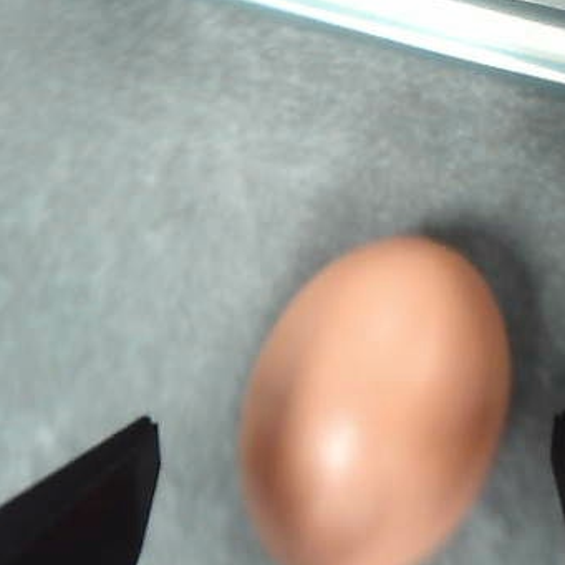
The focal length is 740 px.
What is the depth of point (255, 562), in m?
0.148
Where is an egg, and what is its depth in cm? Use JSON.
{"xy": [378, 411], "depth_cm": 11.8}
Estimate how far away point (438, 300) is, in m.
0.123
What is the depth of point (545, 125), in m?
0.155
